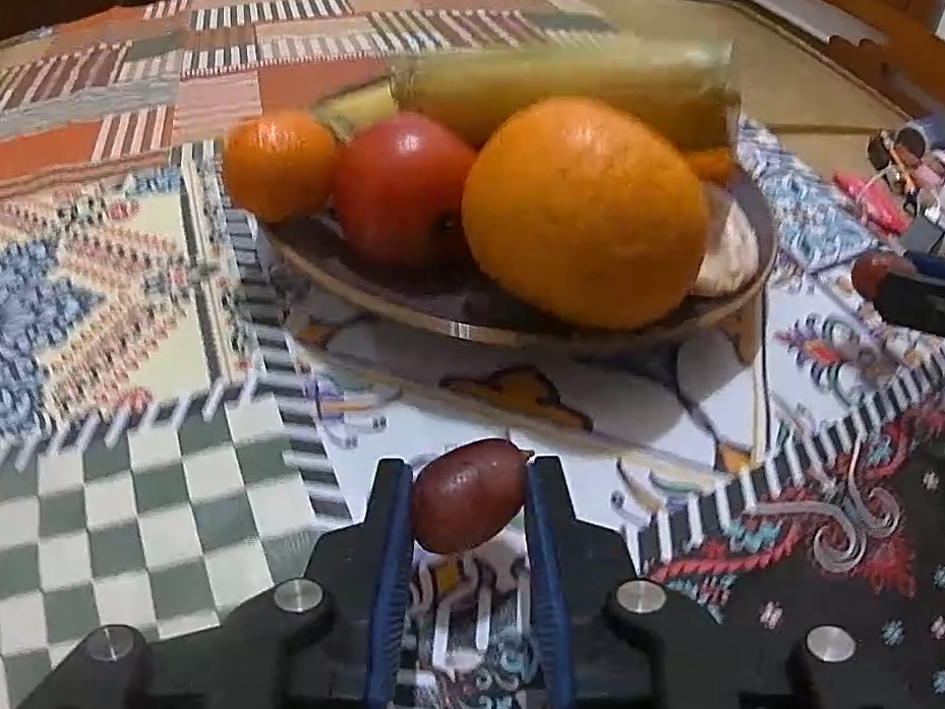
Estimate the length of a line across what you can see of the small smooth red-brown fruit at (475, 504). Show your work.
Actual size ≈ 1.9 cm
Edges: (447, 452), (494, 537)
Apparent size = √((494 - 447)² + (537 - 452)²) = 97 px
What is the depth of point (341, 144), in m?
0.197
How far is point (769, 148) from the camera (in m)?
0.326
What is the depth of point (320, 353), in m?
0.184
